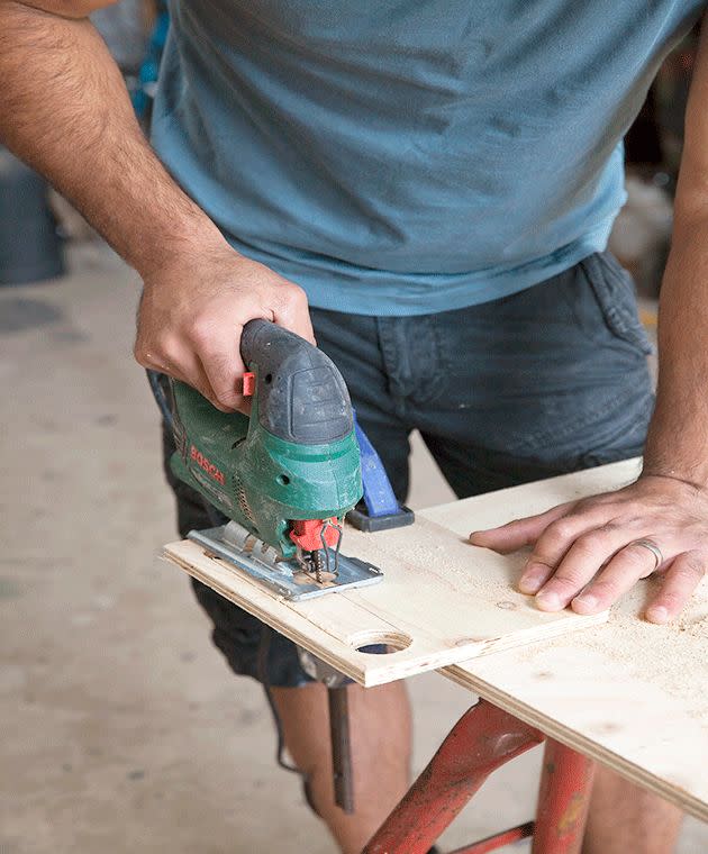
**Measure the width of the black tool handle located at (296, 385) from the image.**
About 0.06 metres, judging by the image.

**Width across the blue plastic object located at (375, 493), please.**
The blue plastic object located at (375, 493): about 0.04 metres.

